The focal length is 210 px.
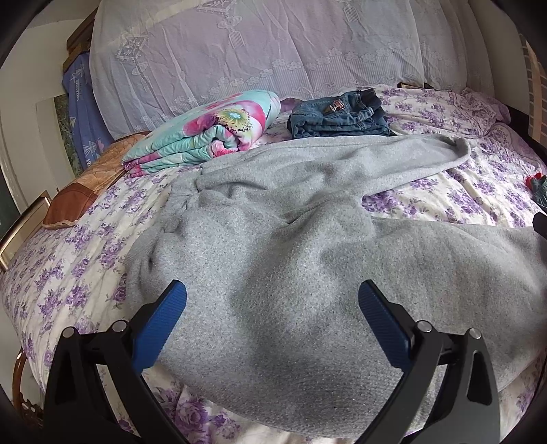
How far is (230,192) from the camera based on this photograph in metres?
0.28

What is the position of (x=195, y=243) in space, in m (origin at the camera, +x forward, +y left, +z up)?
(0.174, 0.066, -0.016)

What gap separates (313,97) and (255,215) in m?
0.67

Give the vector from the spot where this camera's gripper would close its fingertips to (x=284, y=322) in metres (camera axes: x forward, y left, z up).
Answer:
(0.008, -0.009, -0.035)

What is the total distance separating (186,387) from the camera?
0.11m

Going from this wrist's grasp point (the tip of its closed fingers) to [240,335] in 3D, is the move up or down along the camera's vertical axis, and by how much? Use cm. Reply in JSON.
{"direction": "down", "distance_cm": 4.5}

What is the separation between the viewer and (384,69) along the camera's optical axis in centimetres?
50.1

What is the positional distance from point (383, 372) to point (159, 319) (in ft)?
0.42

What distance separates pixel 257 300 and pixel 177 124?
20.87 inches

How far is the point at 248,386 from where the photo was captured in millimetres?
102

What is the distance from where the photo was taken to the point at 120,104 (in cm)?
68.4

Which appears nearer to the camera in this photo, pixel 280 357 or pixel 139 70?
pixel 280 357

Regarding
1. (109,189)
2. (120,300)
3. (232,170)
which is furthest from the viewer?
(109,189)

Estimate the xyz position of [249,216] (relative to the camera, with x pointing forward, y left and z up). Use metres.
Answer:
(0.225, 0.024, 0.008)

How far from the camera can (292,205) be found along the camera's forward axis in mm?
263

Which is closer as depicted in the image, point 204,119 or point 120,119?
point 204,119

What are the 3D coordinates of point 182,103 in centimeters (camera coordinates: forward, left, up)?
(73.6, 38.4, 51.7)

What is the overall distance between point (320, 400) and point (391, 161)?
360 millimetres

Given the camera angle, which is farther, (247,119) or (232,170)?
(247,119)

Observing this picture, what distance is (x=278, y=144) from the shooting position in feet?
1.14

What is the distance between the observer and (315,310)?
140 millimetres

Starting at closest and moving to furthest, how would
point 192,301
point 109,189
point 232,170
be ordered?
point 192,301 < point 232,170 < point 109,189

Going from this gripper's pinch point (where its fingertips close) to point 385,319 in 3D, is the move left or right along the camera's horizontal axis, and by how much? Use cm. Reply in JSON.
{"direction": "right", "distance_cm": 5.1}

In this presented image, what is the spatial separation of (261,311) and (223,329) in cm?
3.2

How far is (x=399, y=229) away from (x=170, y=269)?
0.21m

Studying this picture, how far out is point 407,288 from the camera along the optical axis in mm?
133

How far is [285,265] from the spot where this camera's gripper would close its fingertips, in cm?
3.7
